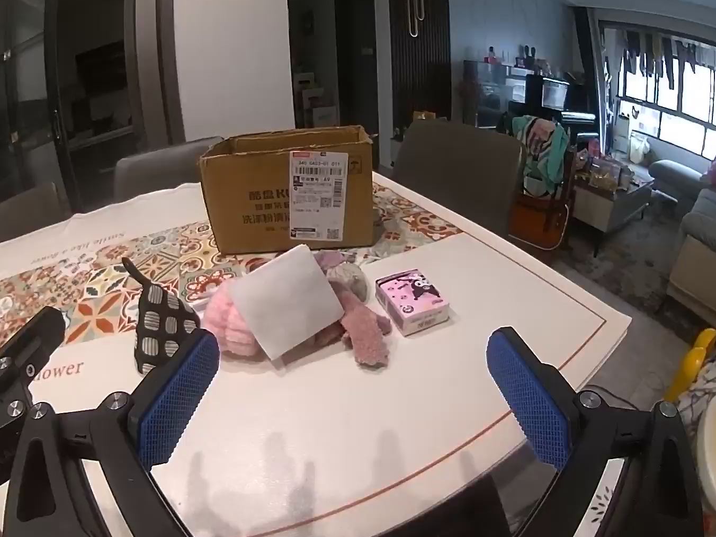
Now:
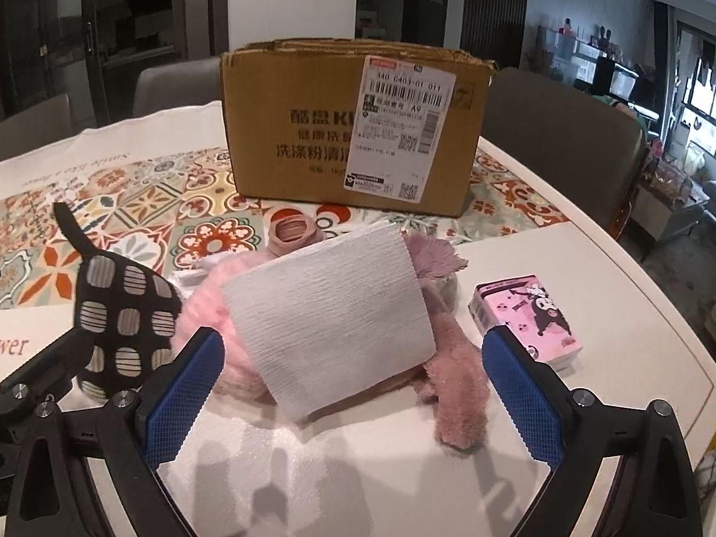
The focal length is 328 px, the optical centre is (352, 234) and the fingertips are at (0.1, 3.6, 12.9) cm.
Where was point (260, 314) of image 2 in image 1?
[247, 298]
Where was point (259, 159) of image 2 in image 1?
[232, 227]
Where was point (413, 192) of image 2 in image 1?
[336, 233]
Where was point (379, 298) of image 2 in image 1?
[303, 282]
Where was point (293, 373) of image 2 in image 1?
[268, 328]
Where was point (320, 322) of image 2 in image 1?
[277, 298]
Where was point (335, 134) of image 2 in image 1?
[279, 204]
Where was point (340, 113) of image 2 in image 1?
[280, 190]
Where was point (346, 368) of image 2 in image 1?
[295, 323]
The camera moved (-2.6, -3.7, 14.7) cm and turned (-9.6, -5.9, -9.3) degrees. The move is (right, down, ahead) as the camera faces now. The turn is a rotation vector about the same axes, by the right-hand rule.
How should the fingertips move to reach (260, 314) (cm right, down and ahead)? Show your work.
Same point in image 1: (247, 298)
Lens distortion: small
With the camera's turn undone = (247, 298) rotated by (9.6, 5.9, 9.3) degrees = (280, 227)
Disparity in y = 227 − 314 = -87 px
Pixels from centre = 227 − 234 = -7 px
Depth = (focal length × move down − pixels from centre × move ahead) / disparity = (328 × (-3.7) − (-7) × 14.7) / (-87) = (-1213.6 − (-102.9)) / (-87) = -1110.7 / (-87) = 12.8 cm
Right of the camera ≈ -3.8 cm
Down from the camera ≈ 3.3 cm
Offset = (right, down, depth) − fingertips = (-3.8, 3.3, 12.8) − (0.1, 3.6, 12.9) = (-3.9, -0.3, -0.1) cm
Between the fingers? maybe
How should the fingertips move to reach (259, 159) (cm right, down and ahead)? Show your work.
Same point in image 1: (232, 227)
Lens distortion: too large to triangulate
Depth by eye ≈ 29.3 cm
Right of the camera ≈ -8.7 cm
Down from the camera ≈ -7.0 cm
Offset = (right, down, depth) − fingertips = (-8.7, -7.0, 29.3) − (0.1, 3.6, 12.9) = (-8.8, -10.6, 16.4) cm
Between the fingers? no
